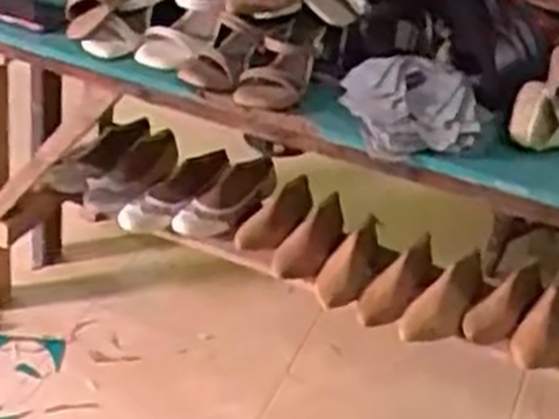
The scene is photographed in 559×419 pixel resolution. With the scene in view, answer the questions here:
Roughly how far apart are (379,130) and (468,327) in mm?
457

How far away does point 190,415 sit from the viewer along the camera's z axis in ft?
5.638

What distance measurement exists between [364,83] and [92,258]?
932 millimetres

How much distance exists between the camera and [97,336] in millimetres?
1841

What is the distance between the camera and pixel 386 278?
1746 millimetres

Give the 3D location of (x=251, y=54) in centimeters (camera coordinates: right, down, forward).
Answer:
(-4.1, -23.1, 144.8)

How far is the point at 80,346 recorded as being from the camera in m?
1.821

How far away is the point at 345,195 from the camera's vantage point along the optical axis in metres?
2.130

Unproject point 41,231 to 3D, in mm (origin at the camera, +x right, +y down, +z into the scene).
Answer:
(-471, 43, 1922)

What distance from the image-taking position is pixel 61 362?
1.794m

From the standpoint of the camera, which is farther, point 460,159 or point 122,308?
point 122,308

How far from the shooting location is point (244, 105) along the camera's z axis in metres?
1.385

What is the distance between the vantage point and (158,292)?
198.9 centimetres

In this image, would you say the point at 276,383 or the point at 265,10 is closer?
the point at 265,10

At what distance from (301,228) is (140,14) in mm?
498

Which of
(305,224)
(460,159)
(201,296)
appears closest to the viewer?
(460,159)

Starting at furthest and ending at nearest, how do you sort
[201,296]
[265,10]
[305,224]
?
1. [201,296]
2. [305,224]
3. [265,10]

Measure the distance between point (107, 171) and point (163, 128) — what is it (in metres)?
0.154

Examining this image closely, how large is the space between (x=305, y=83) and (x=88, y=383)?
69.0 centimetres

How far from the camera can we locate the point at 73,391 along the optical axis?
1.734 m

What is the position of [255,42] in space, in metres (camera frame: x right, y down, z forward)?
(-0.035, -0.248, 1.442)

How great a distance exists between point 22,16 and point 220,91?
33.1cm

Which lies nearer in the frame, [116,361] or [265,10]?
[265,10]
